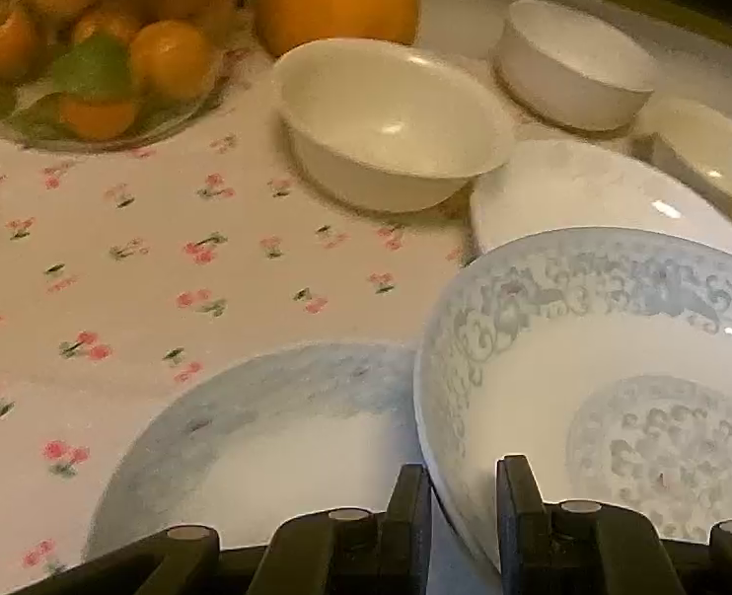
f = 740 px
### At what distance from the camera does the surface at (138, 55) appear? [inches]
12.2

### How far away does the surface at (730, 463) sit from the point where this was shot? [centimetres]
19.3

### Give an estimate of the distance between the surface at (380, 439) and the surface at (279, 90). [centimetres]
16.3

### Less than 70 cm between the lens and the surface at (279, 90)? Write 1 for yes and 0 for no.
1

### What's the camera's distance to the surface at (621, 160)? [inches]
15.2

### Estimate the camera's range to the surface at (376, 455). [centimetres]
23.3

